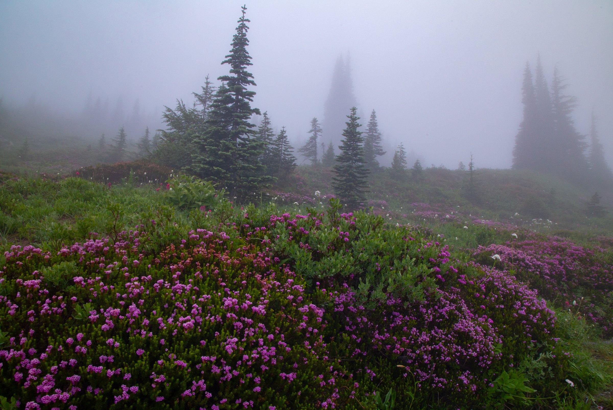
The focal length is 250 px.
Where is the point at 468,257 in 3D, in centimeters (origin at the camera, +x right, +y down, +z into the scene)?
(390, 127, 599)

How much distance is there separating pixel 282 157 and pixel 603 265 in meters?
21.8

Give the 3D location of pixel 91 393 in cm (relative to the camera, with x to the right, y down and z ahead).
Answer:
(-123, 108, 143)

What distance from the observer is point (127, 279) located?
2.38 meters

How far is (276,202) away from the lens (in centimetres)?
1515

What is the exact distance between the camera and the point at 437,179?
116ft

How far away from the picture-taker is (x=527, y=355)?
9.89ft

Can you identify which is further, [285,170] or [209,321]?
[285,170]

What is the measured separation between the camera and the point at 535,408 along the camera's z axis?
2.67m

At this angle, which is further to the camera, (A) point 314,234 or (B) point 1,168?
(B) point 1,168

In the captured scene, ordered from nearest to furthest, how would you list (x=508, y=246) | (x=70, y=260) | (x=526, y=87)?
(x=70, y=260)
(x=508, y=246)
(x=526, y=87)

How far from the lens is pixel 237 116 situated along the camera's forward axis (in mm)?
15211

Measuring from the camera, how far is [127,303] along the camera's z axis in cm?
211

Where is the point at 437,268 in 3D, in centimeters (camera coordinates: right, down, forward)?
(193, 94, 367)

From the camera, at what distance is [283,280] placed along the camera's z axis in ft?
9.59

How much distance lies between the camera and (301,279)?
3025 mm

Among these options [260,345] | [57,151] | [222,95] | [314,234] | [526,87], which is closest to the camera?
[260,345]

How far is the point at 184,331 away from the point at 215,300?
16.1 inches

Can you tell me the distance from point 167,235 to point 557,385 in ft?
16.4

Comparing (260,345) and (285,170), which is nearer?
(260,345)

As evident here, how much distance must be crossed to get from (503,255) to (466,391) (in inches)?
252

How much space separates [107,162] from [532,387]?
48052 mm

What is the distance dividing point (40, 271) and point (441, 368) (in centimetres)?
404
